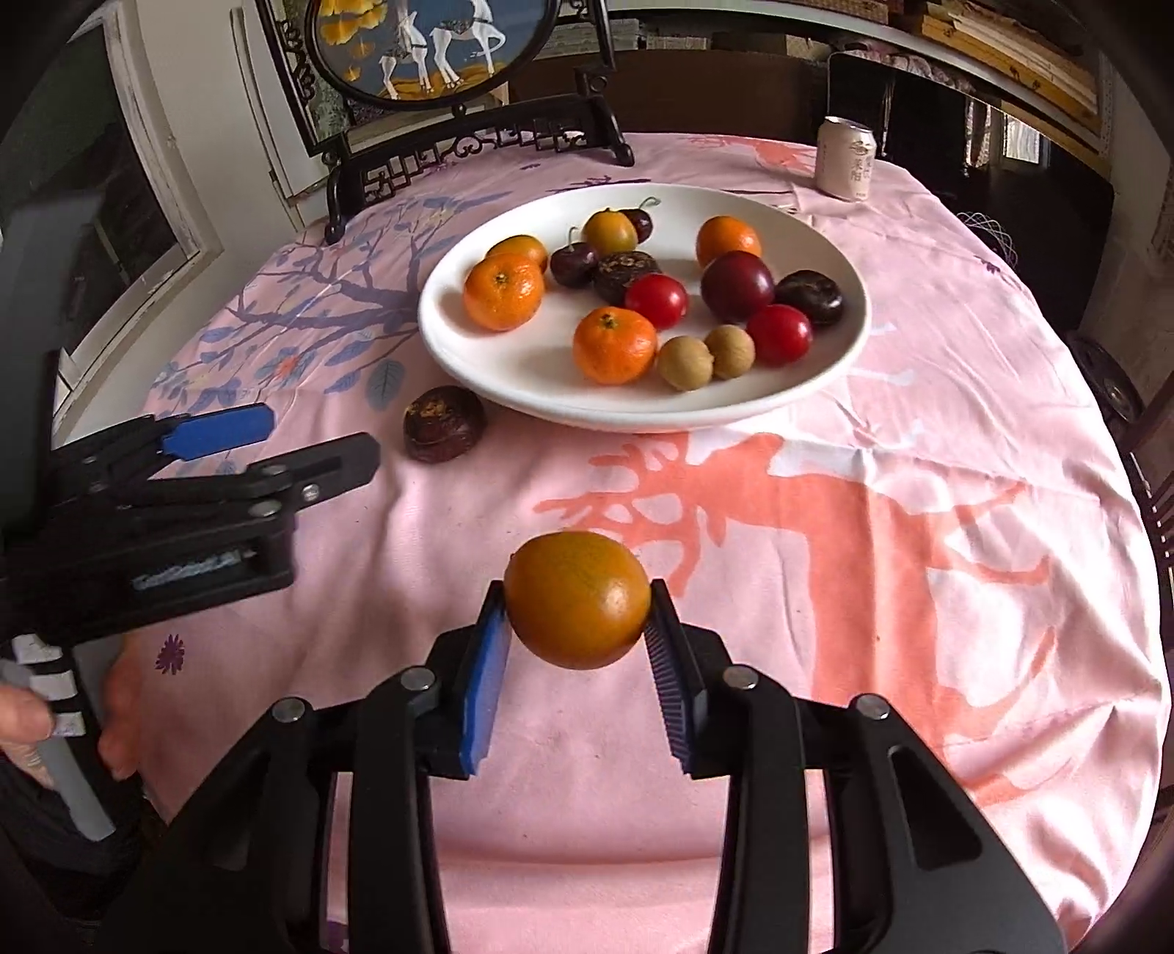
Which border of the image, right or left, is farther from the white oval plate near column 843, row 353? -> left
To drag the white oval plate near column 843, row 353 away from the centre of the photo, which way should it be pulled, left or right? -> right
